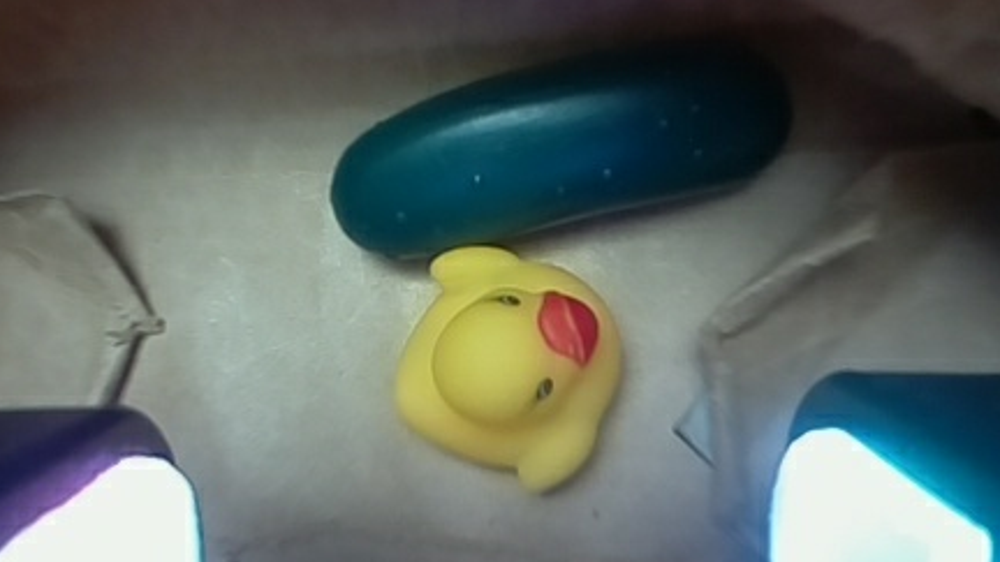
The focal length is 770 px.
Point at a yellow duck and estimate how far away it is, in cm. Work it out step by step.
Location: (510, 368)
Endpoints: (412, 335), (610, 401)
Span in the image = sqrt((610 - 412)^2 + (401 - 335)^2) = 209 px
Physical span: about 3.2 cm
Distance from the camera = focal length * physical span / span in the image = 770 * 3.2 / 209 = 11.8 cm
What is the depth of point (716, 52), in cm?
11.8
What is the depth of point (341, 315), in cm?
13.3
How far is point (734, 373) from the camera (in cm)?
11.8
